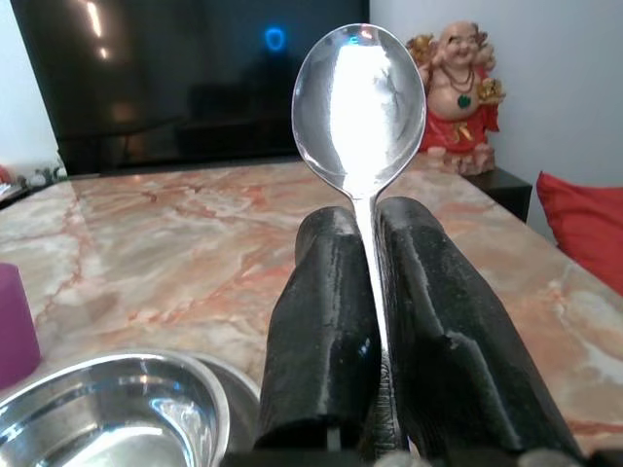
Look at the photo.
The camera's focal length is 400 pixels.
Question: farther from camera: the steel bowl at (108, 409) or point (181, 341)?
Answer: point (181, 341)

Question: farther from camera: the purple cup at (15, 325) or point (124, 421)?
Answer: the purple cup at (15, 325)

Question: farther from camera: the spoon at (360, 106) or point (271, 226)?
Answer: point (271, 226)

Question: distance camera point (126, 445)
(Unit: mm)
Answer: 230 millimetres

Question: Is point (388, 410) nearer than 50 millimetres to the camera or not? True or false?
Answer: false

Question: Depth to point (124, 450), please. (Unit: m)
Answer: 0.228 metres

